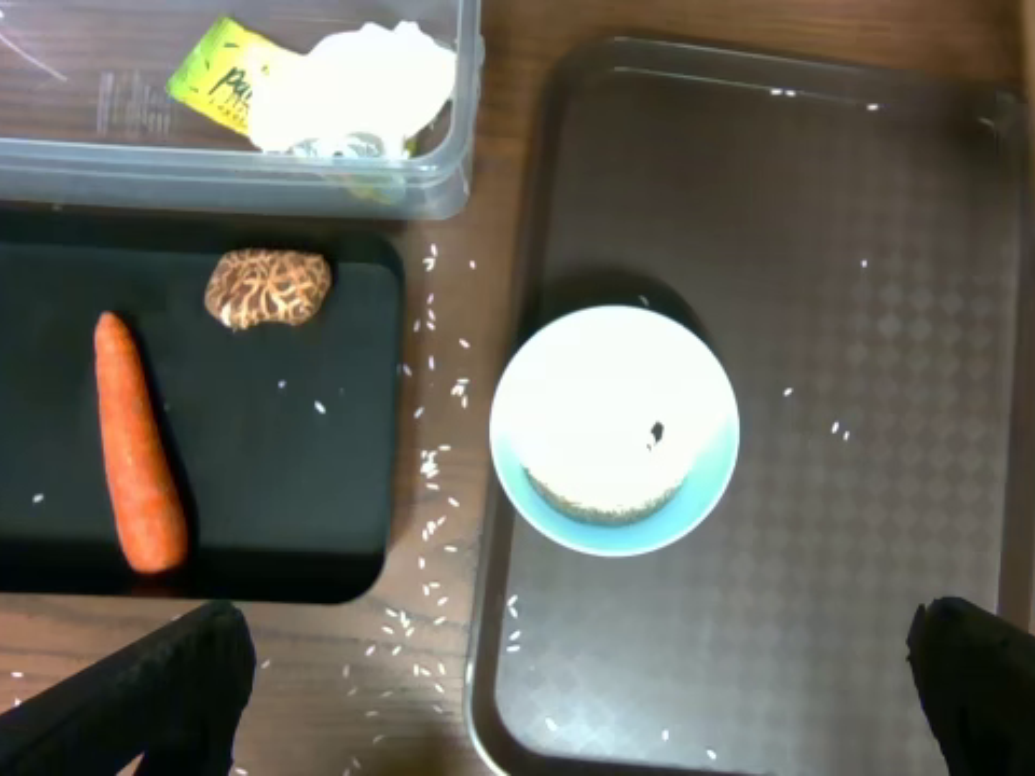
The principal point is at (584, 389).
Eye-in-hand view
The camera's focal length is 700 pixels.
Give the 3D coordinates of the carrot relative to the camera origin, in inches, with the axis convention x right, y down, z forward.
[-8.4, 2.7, 13.5]
